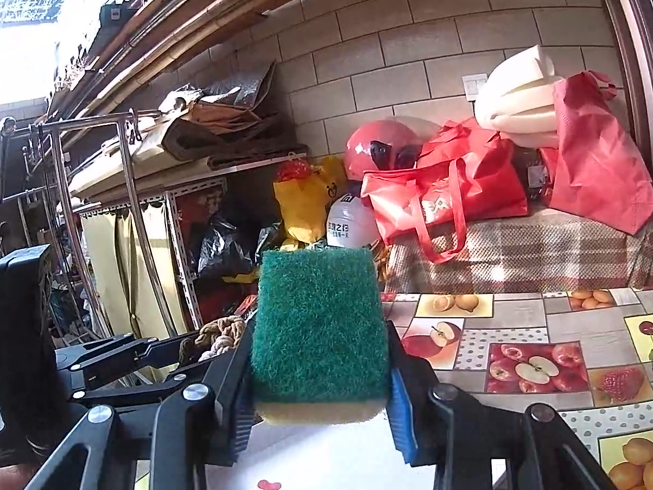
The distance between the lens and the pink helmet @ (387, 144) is 89.0 cm.
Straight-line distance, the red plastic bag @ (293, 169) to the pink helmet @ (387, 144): 30.2 cm.
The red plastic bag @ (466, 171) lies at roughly 69.0 cm from the camera.
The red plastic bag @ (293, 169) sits 101.9 cm from the camera.
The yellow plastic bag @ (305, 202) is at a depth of 104.2 cm.
